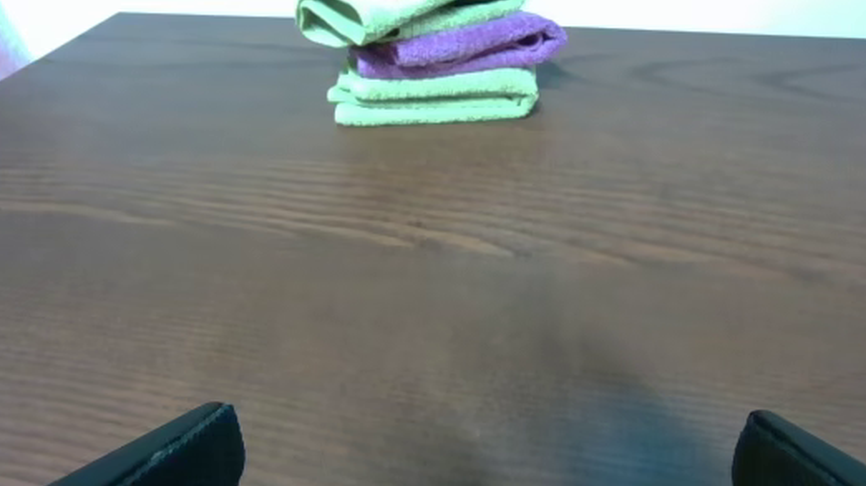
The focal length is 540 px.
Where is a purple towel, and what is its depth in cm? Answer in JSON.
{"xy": [515, 42], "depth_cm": 42.4}
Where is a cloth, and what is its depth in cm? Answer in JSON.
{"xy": [364, 10], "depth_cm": 35.0}
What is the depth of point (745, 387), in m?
0.257
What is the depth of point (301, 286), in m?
0.311
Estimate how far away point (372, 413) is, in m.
0.252
